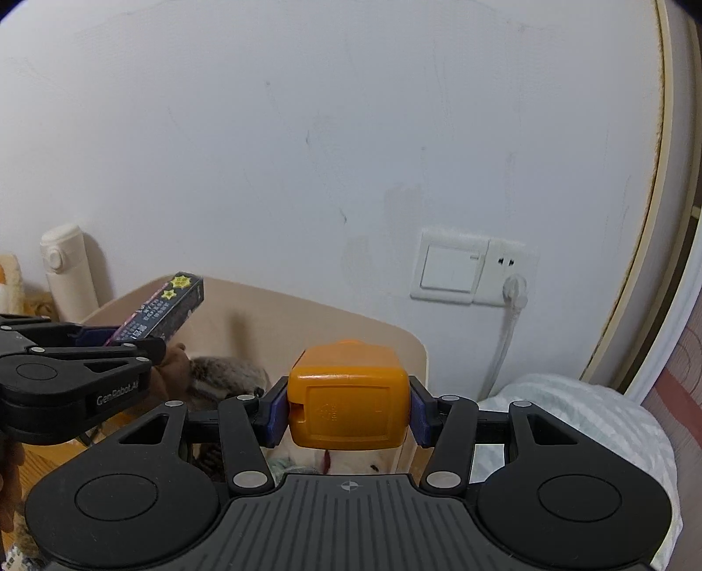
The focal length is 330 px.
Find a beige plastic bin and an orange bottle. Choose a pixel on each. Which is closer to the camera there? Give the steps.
Beige plastic bin: pixel (264, 328), depth ≈ 33.6 cm
Orange bottle: pixel (347, 389), depth ≈ 11.5 cm
Comparison: 11.5 < 33.6
Closer: orange bottle
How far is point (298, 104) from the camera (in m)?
0.288
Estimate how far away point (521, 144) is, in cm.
31.3
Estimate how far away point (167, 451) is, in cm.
6.1
